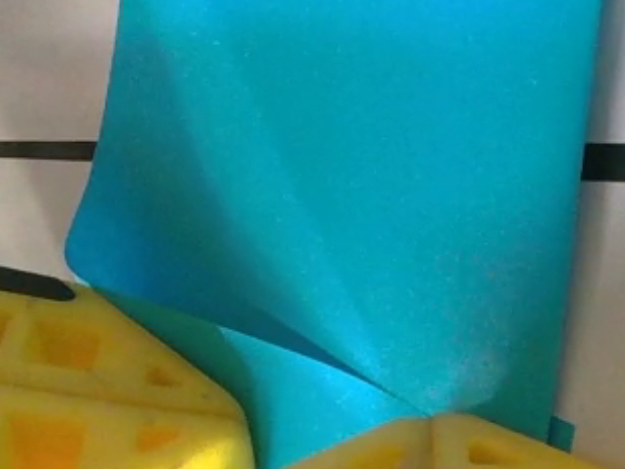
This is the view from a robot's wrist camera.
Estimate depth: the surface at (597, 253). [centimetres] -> Around 8.2 centimetres
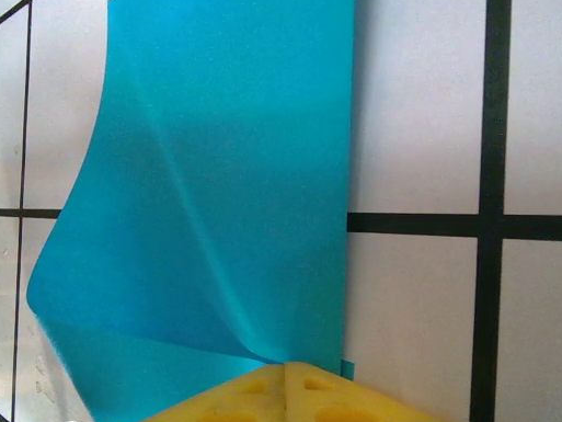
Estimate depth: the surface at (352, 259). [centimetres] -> Around 8.8 centimetres
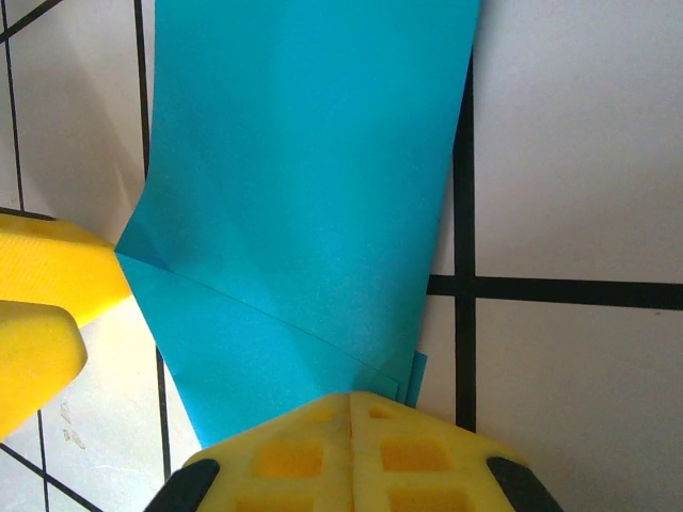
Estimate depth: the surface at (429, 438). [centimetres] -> Around 7.0 centimetres
